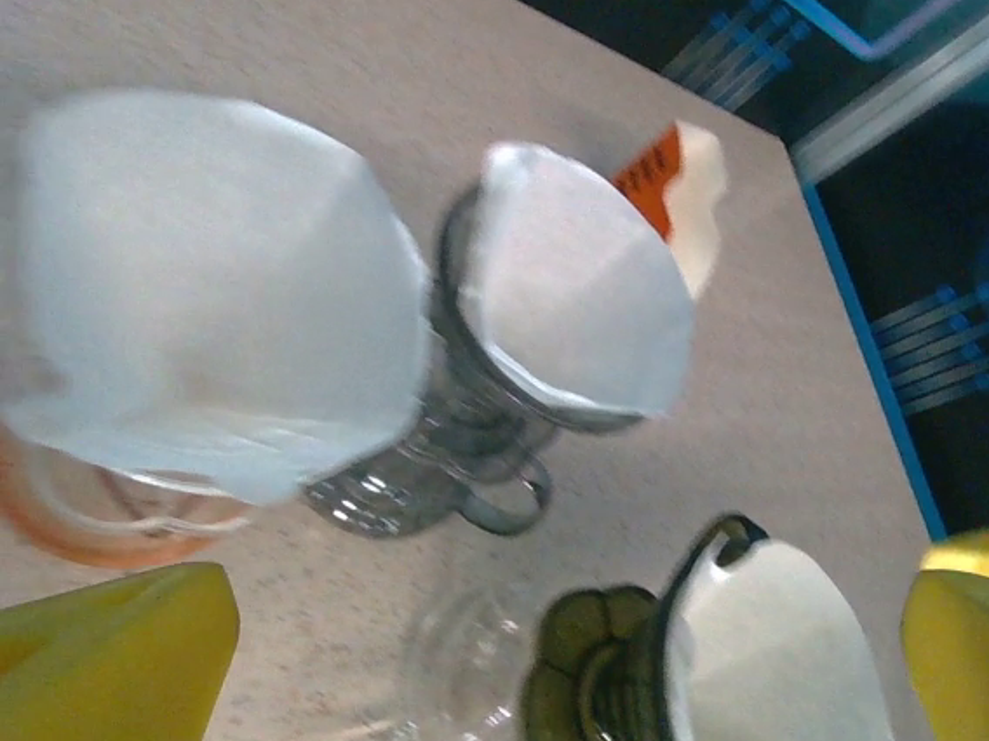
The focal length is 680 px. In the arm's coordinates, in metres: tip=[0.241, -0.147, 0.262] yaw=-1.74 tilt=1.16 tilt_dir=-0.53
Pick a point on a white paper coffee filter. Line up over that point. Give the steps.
White paper coffee filter: at (222, 279)
Spot straight below the gripper: (163, 710)
Offset right in the picture: about -0.043 m, ignoring height (the point only appears right of the landing spot because of the viewpoint)
Offset up in the picture: about 0.104 m
Picture right, in the arm's axes = (cos(yaw), sin(yaw)) = (cos(-1.74), sin(-1.74)) = (-0.168, -0.986)
Picture up, in the arm's axes = (-sin(yaw), cos(yaw)) = (0.986, -0.168)
Move = offset right * picture right + offset up * picture up = -0.043 * (-0.168, -0.986) + 0.104 * (0.986, -0.168) = (0.110, 0.025) m
Target = tip + move = (0.241, -0.147) + (0.110, 0.025) = (0.351, -0.122) m
Length of the move = sqrt(0.110^2 + 0.025^2) = 0.113 m
Lined up before the move (within 0.02 m)? 0.113 >= 0.02, so no
